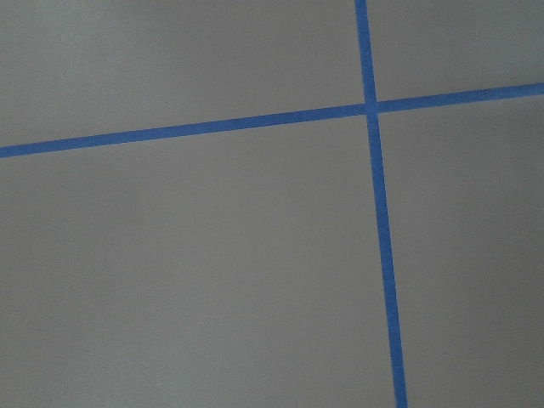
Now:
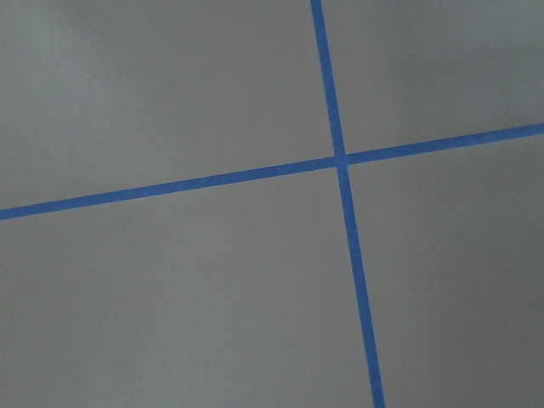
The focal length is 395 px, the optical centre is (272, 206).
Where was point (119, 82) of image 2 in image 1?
[137, 13]
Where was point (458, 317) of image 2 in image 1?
[486, 278]
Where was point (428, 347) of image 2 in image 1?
[453, 307]
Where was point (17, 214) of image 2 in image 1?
[22, 152]
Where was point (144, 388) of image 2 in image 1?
[151, 338]
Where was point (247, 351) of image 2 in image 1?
[262, 304]
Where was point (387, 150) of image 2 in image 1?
[421, 99]
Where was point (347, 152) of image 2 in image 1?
[378, 99]
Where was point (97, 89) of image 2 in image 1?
[112, 21]
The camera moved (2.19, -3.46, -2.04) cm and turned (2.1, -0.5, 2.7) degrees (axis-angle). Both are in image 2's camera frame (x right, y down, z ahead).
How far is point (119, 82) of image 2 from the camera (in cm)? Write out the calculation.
Same point in image 1: (137, 13)
Lens distortion: small
With the camera's turn undone = (137, 13) rotated by (-2.1, 0.5, -2.7) degrees = (135, 37)
Shift in y = 37 - 82 = -45 px
Pixels from centre = 37 - 206 = -169 px
Depth = (focal length * move down - pixels from centre * move ahead) / shift = (395 * (-3.46) - (-169) * (-2.04)) / (-45) = (-1366.7 - 344.76) / (-45) = -1711.46 / (-45) = 38.0 cm
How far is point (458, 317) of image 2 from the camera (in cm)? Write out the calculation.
Same point in image 1: (486, 278)
Lens distortion: small
With the camera's turn undone = (486, 278) rotated by (-2.1, 0.5, -2.7) degrees = (496, 283)
Shift in x = 496 - 458 = 38 px
Pixels from centre = 496 - 272 = 224 px
Depth = (focal length * move right - pixels from centre * move ahead) / shift = (395 * 2.19 - 224 * (-2.04)) / 38 = (865.05 - (-456.96)) / 38 = 1322.01 / 38 = 34.8 cm
